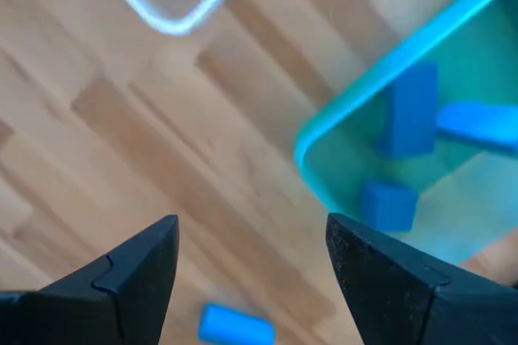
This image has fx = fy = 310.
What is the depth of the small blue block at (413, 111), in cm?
20.0
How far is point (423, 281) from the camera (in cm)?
6.1
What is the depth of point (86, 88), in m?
0.234
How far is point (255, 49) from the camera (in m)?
0.226
